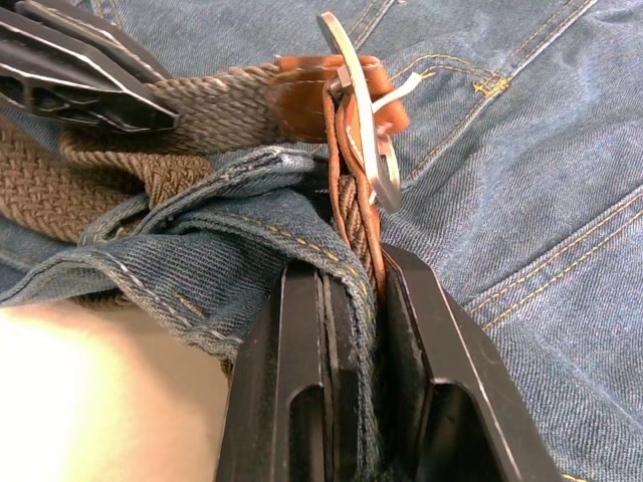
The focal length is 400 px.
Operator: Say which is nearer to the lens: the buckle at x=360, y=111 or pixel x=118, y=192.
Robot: the buckle at x=360, y=111
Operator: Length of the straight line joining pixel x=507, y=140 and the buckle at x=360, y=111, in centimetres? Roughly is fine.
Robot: 10 centimetres
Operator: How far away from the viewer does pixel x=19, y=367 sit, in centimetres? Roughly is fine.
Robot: 14 centimetres
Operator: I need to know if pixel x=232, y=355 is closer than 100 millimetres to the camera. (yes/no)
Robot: yes
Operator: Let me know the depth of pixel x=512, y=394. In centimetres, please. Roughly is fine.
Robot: 6 centimetres
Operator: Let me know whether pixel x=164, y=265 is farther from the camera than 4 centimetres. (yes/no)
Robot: yes
